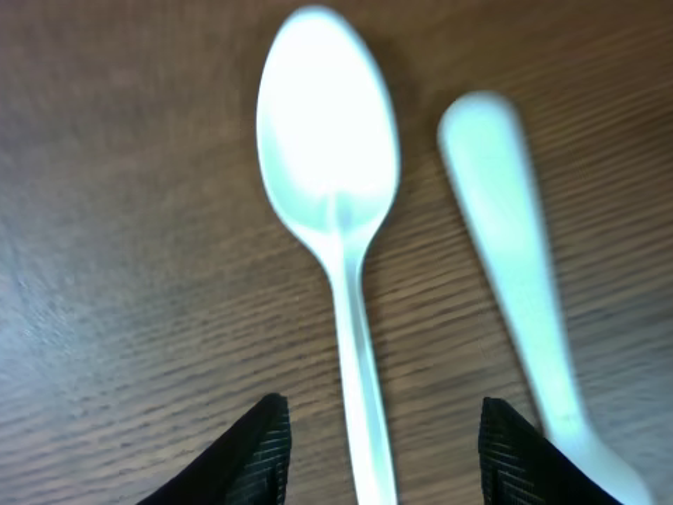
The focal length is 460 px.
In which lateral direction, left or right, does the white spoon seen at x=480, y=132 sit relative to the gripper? right
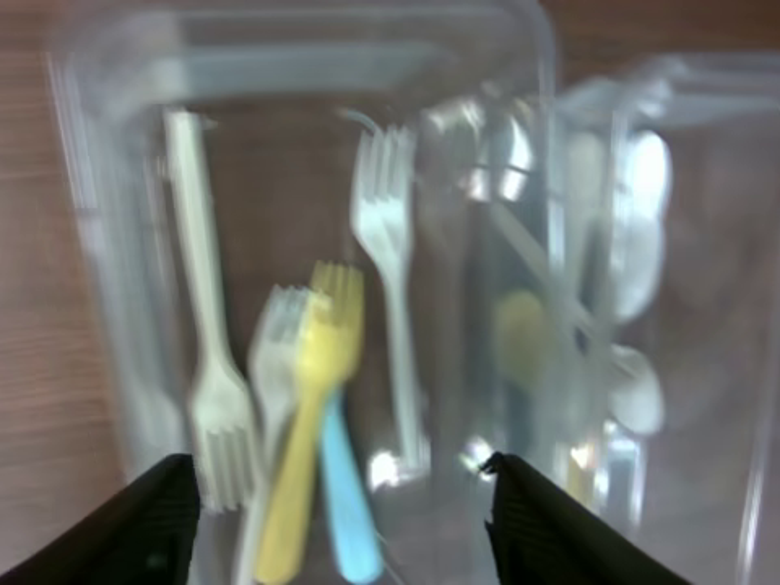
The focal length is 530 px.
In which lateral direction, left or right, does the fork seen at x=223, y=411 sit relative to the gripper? left
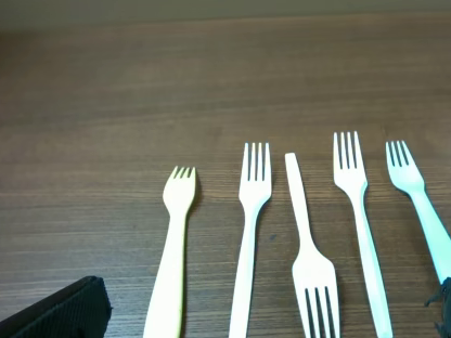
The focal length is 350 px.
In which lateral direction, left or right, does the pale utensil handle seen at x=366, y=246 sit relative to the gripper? right
